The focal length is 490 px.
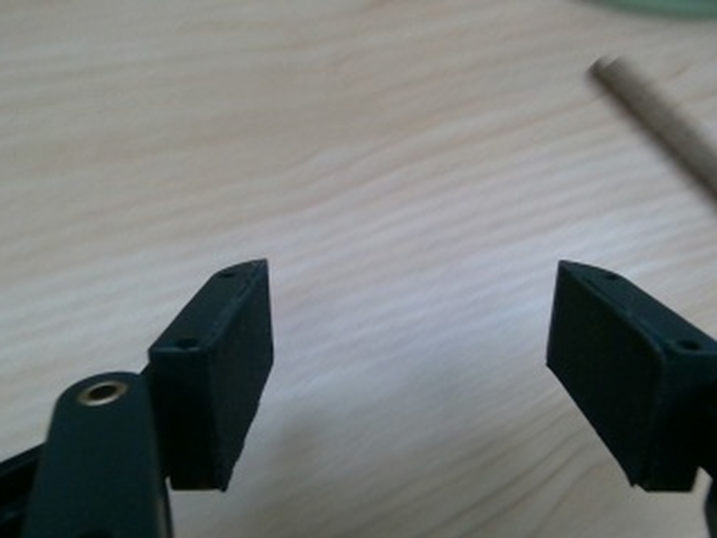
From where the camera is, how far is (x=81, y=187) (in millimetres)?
159

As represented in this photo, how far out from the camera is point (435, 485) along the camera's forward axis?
0.111m

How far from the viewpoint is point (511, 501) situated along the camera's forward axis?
0.358 feet

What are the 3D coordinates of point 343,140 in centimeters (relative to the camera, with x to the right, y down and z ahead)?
(-0.5, -4.6, 17.3)

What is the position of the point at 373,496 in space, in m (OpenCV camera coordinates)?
(0.003, 0.051, 0.110)

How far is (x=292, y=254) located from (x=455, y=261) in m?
0.049

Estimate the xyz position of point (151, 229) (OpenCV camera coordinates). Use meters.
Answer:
(-0.064, -0.012, 0.150)

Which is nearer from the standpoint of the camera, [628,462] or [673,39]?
[628,462]

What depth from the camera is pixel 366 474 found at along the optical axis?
0.368ft

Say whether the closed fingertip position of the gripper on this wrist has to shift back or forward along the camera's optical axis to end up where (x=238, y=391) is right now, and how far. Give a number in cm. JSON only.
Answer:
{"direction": "back", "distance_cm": 3.3}

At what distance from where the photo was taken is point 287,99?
0.607ft

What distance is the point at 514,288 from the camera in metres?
0.140

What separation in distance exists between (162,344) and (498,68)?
180mm

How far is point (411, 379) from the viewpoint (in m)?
0.125

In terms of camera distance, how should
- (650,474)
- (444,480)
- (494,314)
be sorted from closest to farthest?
1. (650,474)
2. (444,480)
3. (494,314)

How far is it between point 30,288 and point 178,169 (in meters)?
0.057

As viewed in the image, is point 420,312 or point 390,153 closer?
point 420,312

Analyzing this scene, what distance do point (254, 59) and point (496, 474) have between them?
176 millimetres

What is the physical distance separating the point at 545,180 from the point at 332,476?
116 mm

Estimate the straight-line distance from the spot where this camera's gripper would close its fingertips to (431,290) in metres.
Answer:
0.028

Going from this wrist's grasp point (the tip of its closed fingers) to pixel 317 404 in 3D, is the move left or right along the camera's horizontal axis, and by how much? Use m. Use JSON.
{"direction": "left", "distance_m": 0.021}

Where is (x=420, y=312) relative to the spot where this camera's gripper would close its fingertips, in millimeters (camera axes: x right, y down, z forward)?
(6, 5, 22)

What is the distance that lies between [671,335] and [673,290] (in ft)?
0.278

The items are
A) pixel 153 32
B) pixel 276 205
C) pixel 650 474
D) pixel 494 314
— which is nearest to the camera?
pixel 650 474

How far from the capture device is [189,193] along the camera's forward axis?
15.8 centimetres

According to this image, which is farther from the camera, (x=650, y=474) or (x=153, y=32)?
(x=153, y=32)

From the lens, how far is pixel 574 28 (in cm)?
21.5
